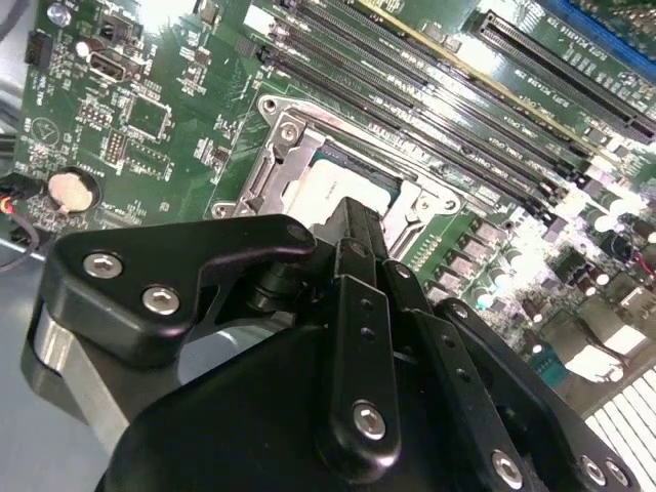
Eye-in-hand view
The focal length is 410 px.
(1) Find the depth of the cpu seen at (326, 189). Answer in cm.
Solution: 18.5 cm.
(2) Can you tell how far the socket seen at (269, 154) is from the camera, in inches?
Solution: 7.1 in.
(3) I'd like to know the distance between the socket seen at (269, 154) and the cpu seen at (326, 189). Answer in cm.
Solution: 3.0 cm.
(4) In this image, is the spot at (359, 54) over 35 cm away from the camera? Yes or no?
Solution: No.
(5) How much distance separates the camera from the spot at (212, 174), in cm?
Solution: 19.1 cm.
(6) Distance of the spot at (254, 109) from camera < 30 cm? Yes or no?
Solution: Yes.
